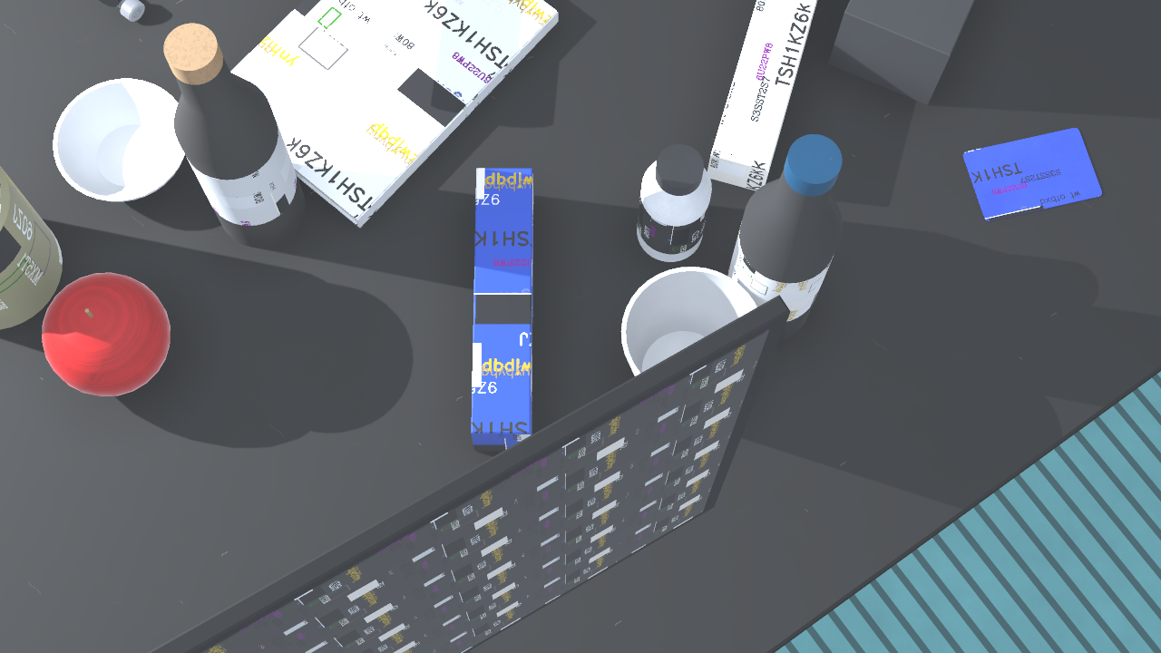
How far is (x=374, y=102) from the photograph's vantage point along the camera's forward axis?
115.5 centimetres

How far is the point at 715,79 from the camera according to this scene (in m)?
1.18

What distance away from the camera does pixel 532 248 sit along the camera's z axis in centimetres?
112.4

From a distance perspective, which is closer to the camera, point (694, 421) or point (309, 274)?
point (694, 421)

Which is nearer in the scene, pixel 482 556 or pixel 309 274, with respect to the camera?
pixel 482 556

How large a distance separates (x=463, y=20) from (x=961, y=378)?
42.8 centimetres

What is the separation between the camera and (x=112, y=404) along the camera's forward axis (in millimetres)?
1098

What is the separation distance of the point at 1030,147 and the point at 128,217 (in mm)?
632

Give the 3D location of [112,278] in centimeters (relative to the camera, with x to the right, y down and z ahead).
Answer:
(-30.0, -3.1, 106.0)

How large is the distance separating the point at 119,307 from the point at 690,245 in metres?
0.38

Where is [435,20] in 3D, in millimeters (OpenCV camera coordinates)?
(-103, -218, 1176)

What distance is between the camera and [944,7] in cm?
111.5

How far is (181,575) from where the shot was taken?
1.06 m

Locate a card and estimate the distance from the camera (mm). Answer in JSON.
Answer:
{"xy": [1031, 174], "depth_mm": 1157}

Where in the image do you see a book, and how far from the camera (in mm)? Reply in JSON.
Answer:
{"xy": [384, 84], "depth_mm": 1159}

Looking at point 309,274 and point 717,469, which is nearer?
point 717,469

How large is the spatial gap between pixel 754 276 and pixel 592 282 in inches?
5.83

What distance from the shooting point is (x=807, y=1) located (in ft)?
3.80

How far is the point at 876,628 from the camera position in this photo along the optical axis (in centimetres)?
193.0
